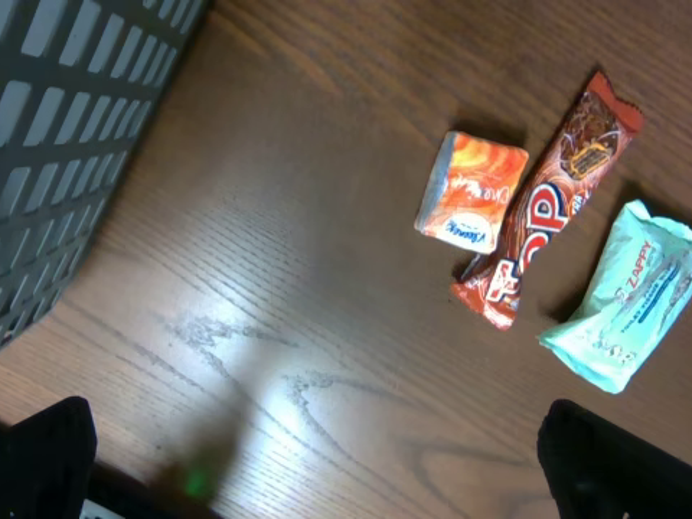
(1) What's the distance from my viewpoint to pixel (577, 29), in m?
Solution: roughly 0.327 m
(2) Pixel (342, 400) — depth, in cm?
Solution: roughly 38.9 cm
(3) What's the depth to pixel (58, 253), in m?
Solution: roughly 0.287 m
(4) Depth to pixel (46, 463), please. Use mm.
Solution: roughly 80 mm
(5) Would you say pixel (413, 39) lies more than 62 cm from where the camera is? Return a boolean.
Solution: false
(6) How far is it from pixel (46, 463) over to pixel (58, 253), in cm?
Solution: roughly 24.8 cm
